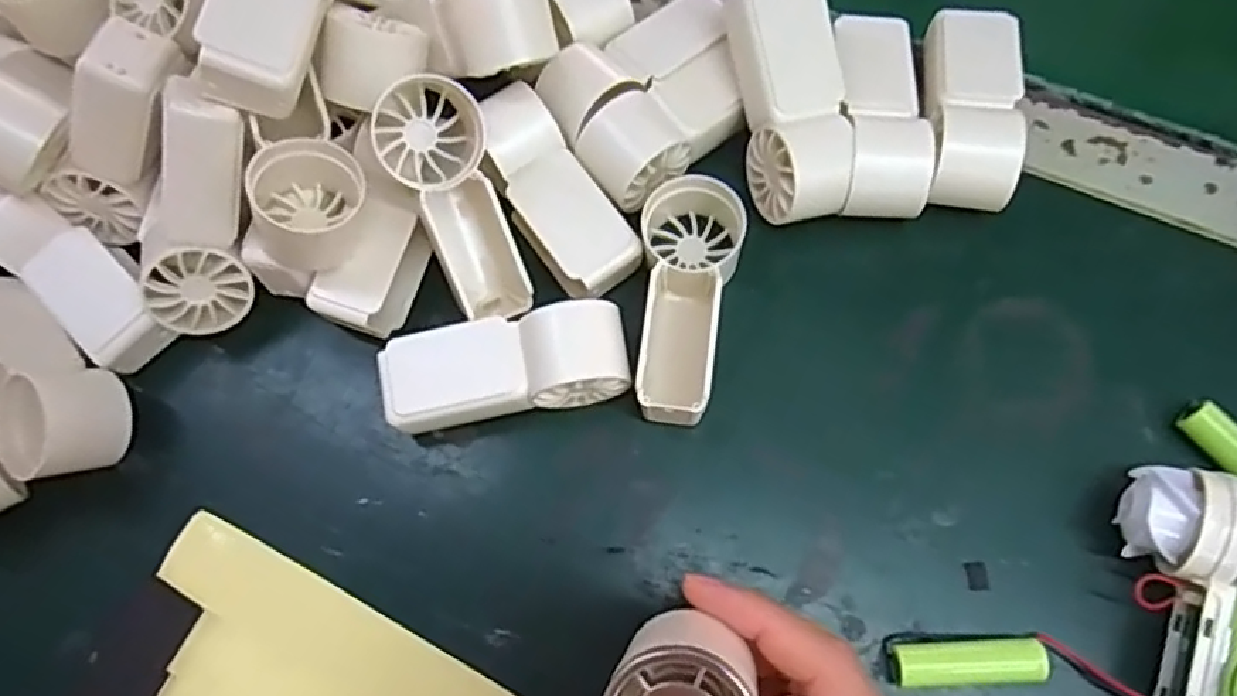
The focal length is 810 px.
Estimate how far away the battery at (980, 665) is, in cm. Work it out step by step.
Endpoints: (896, 665), (1049, 659)
Physical size ~ 5.3 cm
Apparent size = sqrt((1049 - 896)**2 + (665 - 659)**2) = 153 px
Distance from the camera = focal length * physical size / apparent size = 810 * 5.3 / 153 = 28.1 cm
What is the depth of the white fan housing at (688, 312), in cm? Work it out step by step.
Endpoints: (696, 174), (686, 426)
Physical size ~ 10.0 cm
Apparent size = sqrt((696 - 686)**2 + (426 - 174)**2) = 252 px
Distance from the camera = focal length * physical size / apparent size = 810 * 10.0 / 252 = 32.1 cm
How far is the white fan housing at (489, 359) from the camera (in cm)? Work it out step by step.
Endpoints: (380, 387), (626, 344)
Physical size ~ 9.6 cm
Apparent size = sqrt((626 - 380)**2 + (387 - 344)**2) = 250 px
Distance from the camera = focal length * physical size / apparent size = 810 * 9.6 / 250 = 31.1 cm
